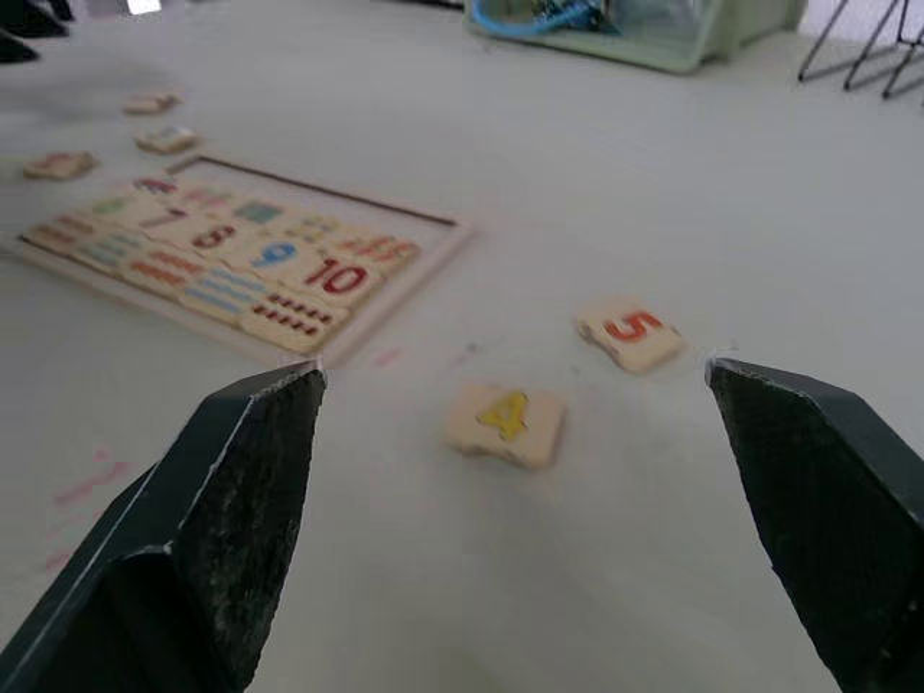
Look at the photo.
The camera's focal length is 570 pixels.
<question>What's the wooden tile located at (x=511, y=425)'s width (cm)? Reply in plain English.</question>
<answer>The wooden tile located at (x=511, y=425) measures 3.5 cm across.</answer>
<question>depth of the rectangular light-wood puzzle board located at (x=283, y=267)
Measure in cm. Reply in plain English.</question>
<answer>The rectangular light-wood puzzle board located at (x=283, y=267) appears at a camera distance of 24.7 cm.</answer>
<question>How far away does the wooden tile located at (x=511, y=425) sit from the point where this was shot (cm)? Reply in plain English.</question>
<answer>Along the camera's viewing axis, the wooden tile located at (x=511, y=425) is 17.7 cm out.</answer>
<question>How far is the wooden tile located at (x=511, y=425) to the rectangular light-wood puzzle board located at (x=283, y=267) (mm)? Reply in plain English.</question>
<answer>Between the wooden tile located at (x=511, y=425) and the rectangular light-wood puzzle board located at (x=283, y=267), the distance is 131 mm.</answer>
